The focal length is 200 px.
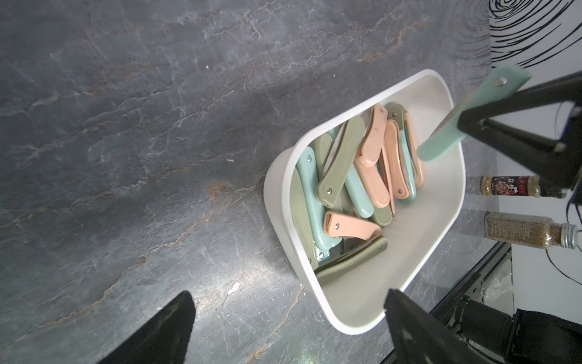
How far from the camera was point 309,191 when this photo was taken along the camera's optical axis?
0.19 meters

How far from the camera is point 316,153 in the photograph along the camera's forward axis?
0.642 ft

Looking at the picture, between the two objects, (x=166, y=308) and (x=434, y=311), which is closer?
(x=166, y=308)

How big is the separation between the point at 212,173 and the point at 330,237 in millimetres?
124

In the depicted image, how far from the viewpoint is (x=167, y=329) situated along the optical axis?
74 millimetres

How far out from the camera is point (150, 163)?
148 millimetres

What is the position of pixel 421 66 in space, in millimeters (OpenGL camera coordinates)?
(207, 172, -317)

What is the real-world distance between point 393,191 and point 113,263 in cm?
29.8

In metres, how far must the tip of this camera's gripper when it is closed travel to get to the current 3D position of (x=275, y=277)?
0.11

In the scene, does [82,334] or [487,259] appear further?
[487,259]

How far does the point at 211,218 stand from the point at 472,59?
55.4cm

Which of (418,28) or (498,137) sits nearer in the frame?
(498,137)

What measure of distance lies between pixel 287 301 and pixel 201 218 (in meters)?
0.12

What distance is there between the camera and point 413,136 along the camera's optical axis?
10.58 inches

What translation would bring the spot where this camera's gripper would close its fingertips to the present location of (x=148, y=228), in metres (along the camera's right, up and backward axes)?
(-0.102, 0.020, -0.053)

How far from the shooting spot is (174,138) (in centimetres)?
15.5

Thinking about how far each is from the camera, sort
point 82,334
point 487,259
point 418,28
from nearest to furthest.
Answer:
point 82,334
point 418,28
point 487,259

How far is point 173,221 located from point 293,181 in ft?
0.33

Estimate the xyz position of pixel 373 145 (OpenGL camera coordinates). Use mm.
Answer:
(89, 38, -211)

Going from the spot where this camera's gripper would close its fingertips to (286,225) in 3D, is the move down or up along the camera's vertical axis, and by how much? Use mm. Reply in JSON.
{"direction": "up", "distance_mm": 26}

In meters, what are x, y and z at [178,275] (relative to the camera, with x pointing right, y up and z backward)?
(-0.085, -0.066, -0.158)

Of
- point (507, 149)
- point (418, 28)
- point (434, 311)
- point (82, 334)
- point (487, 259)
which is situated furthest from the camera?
point (487, 259)

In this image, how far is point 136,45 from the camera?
0.467 feet

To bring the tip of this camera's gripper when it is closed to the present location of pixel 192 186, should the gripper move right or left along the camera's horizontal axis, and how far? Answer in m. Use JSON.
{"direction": "left", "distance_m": 0.076}

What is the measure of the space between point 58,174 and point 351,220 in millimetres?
223

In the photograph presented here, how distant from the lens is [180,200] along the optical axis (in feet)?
0.52

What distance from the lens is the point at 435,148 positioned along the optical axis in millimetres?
195
